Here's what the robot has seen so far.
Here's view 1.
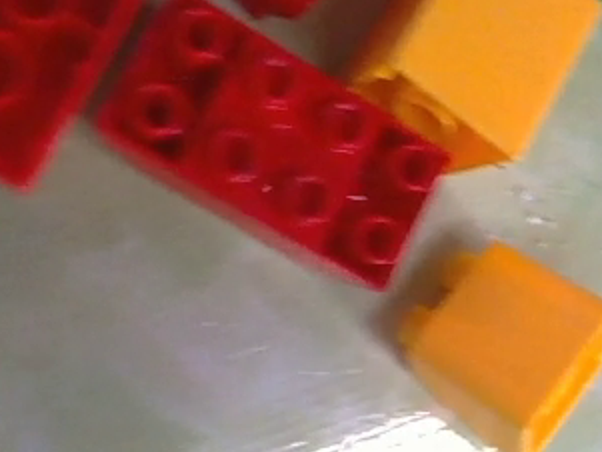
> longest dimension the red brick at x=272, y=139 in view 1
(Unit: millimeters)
64 millimeters
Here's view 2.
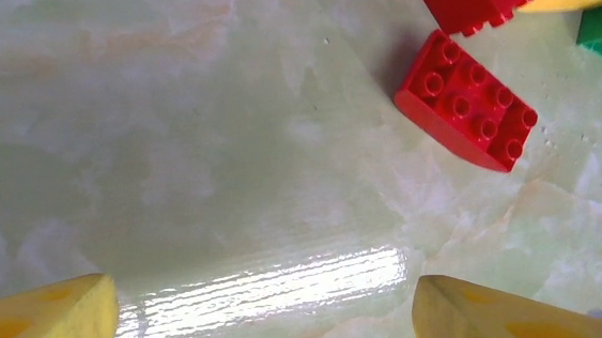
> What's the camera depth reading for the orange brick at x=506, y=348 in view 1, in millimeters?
158 millimeters
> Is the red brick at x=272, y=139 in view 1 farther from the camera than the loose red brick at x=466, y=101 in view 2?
Nope
